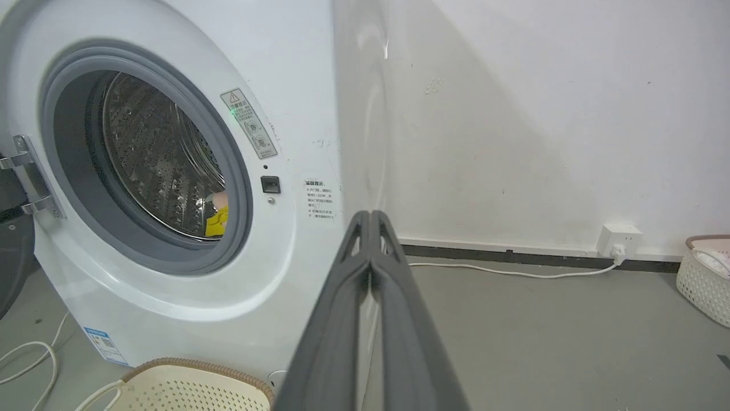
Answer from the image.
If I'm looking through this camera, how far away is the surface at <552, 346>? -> It's about 0.648 meters away.
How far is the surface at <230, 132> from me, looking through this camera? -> Around 0.330 meters.
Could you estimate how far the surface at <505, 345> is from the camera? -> About 0.657 meters from the camera.
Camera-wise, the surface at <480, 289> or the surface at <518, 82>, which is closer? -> Looks like the surface at <518, 82>.
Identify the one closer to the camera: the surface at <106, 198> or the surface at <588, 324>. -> The surface at <106, 198> is closer.
